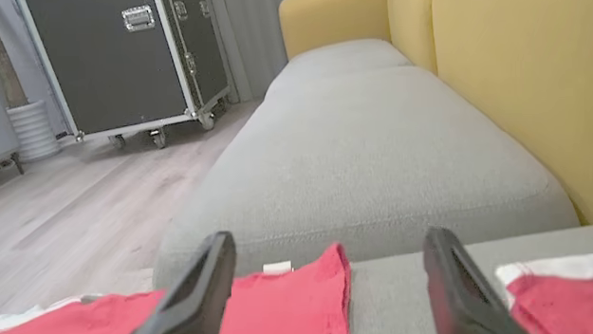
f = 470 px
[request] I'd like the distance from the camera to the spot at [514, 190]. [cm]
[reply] 55.6
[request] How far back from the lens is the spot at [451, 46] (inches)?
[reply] 49.6
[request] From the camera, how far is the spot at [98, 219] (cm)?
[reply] 181.4
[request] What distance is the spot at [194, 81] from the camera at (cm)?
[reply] 274.5
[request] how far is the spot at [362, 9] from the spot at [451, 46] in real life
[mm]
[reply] 1477
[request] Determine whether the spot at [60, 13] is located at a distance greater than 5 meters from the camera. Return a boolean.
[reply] False
